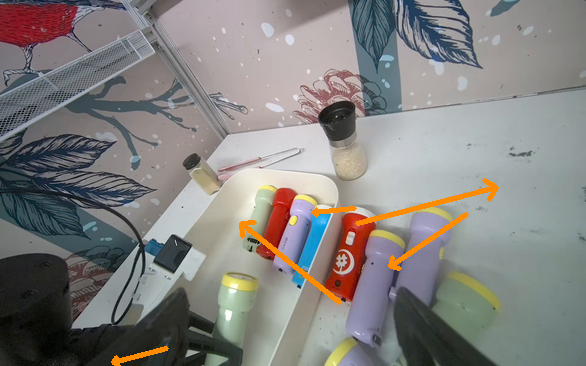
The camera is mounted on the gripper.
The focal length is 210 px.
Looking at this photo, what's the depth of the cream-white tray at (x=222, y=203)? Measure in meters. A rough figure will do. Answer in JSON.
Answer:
{"estimate_m": 0.42}
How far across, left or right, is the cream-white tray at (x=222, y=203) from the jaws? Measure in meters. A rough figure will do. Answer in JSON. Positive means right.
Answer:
{"right_m": -0.14}
